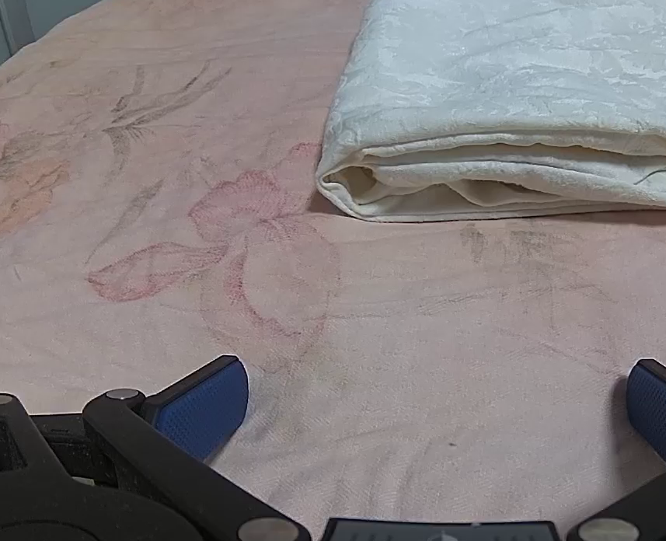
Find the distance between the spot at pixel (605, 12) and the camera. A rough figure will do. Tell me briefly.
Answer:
Its depth is about 11 inches.
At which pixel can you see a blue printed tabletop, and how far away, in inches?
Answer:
I'd need a view that shows the blue printed tabletop, and this one doesn't.
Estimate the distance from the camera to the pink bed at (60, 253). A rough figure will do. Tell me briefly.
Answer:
That's 8 inches.
